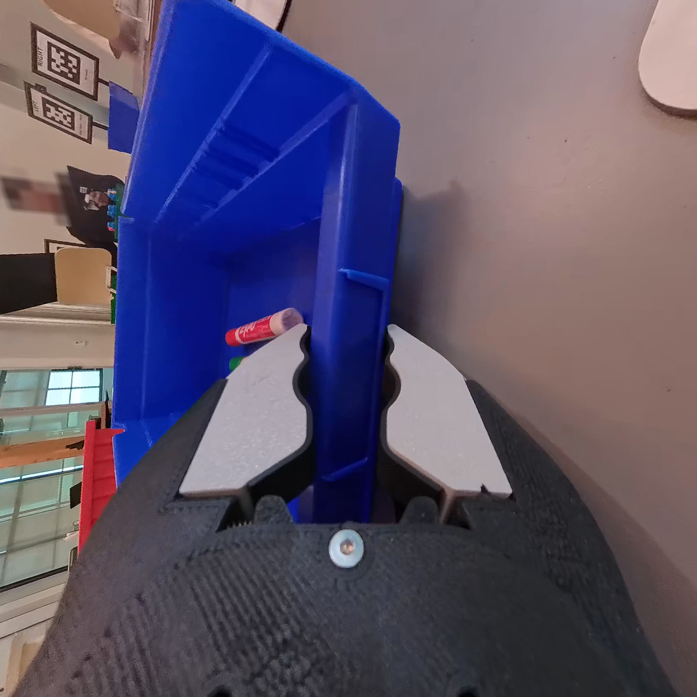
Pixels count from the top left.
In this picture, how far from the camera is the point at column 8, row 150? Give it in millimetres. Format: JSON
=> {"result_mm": 2960}
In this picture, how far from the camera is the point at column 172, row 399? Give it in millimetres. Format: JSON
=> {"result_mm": 318}
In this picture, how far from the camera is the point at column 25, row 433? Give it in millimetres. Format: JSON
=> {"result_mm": 4469}
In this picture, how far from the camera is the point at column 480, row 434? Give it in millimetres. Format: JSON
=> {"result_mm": 75}
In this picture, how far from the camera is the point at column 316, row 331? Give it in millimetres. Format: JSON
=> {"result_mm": 112}
